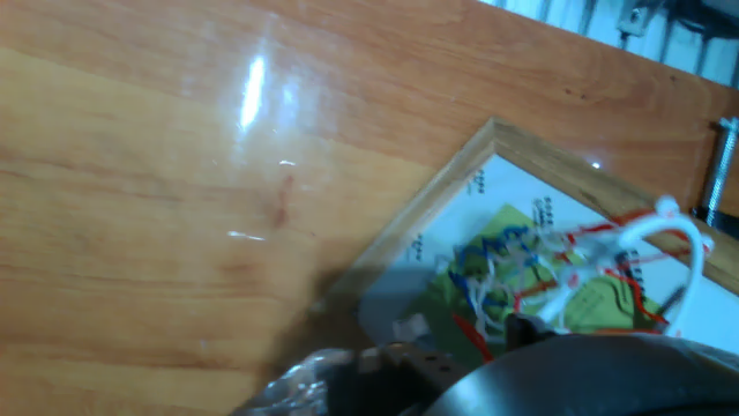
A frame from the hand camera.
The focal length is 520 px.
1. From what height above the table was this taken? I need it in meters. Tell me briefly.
The camera is at 0.49 m.
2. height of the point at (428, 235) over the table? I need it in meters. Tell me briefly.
Its height is 0.03 m.
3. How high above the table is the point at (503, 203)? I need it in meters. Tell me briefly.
It's 0.06 m up.
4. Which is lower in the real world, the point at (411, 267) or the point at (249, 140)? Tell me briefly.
The point at (249, 140) is lower.
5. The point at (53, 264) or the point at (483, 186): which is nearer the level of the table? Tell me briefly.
The point at (53, 264) is lower.
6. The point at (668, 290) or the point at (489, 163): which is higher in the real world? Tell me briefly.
It's the point at (668, 290).
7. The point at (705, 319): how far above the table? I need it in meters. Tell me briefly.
It's 0.20 m up.
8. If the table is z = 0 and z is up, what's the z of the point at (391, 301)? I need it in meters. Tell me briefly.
It's 0.05 m up.
